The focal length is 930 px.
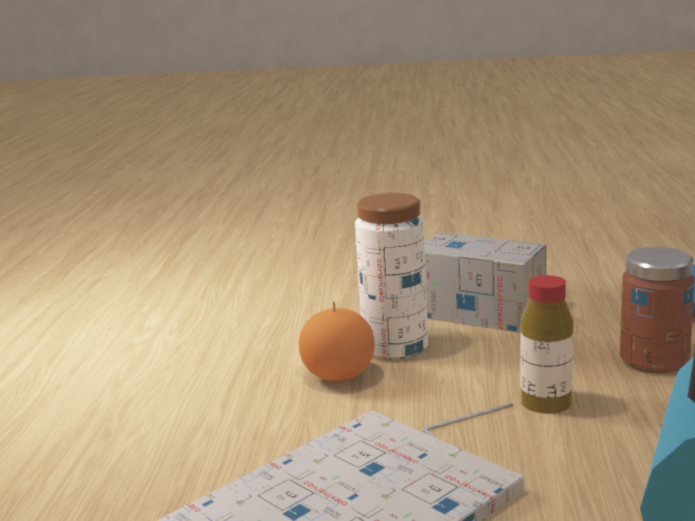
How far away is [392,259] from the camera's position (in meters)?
0.85

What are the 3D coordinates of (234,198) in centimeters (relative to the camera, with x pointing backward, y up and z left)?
(-150.7, 9.9, 18.3)

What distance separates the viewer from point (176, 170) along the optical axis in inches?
68.37

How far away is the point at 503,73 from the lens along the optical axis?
272.5cm

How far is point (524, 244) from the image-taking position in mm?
958

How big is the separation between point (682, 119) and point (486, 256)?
117.7cm

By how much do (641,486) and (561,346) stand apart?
0.14 m

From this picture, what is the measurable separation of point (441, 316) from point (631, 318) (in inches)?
8.54

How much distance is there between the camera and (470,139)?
72.94 inches

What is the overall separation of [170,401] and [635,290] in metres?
0.42

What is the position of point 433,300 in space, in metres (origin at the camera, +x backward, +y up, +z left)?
(-0.966, -0.042, -0.090)

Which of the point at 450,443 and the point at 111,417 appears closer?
the point at 450,443

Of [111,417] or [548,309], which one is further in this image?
[111,417]

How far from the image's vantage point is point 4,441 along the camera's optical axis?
0.78 m

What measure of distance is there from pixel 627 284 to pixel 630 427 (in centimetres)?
13.8

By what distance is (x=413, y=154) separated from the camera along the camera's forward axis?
5.729 ft

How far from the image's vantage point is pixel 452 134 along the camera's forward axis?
190.3 cm

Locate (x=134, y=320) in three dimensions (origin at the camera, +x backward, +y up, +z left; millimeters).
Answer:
(-1025, -66, 232)

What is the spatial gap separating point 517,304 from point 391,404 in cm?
19.4

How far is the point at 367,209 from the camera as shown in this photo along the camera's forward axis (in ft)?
2.76
